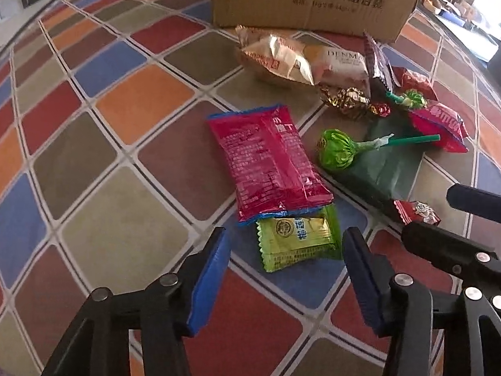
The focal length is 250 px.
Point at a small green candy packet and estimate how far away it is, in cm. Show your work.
Position in the image: (297, 243)
Opposite edges: (258, 247), (339, 230)
Apparent span = sqrt((339 - 258)^2 + (247 - 230)^2) = 83 px
Physical span ≈ 4.3 cm
Distance = focal length * physical span / apparent span = 250 * 4.3 / 83 = 13.0 cm
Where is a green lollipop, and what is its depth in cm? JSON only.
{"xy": [336, 150], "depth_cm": 14.2}
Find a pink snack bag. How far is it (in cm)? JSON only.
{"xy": [267, 162], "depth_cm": 13.8}
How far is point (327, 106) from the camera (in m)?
0.190
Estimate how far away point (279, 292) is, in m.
0.116
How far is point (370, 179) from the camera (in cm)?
14.6
